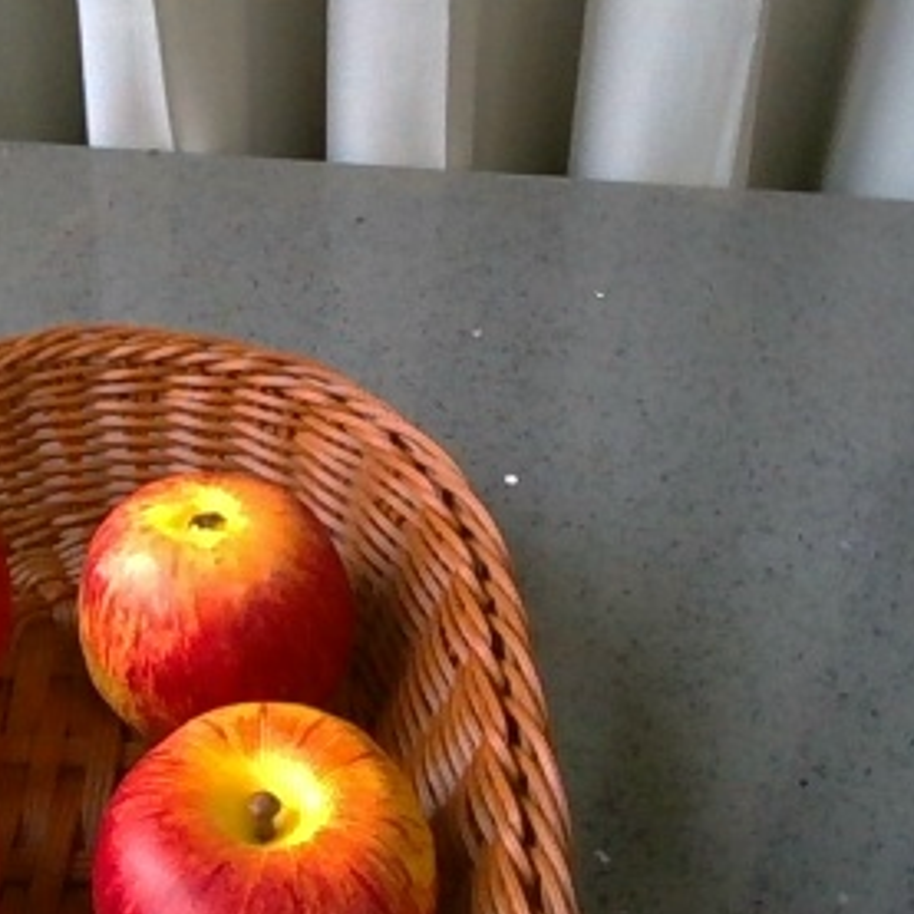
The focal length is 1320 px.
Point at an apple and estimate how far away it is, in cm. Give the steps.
Location: (262, 872)
Edge pixels: (94, 874), (433, 874)
Span in pixels = 433 − 94 = 339 px
Real span ≈ 6.8 cm
Distance from the camera = focal length × real span ÷ span in pixels = 1320 × 6.8 ÷ 339 = 26.5 cm
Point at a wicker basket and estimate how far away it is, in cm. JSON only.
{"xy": [47, 420], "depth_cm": 42.6}
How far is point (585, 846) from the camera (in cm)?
35.1
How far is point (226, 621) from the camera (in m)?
0.319
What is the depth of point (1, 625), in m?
0.339
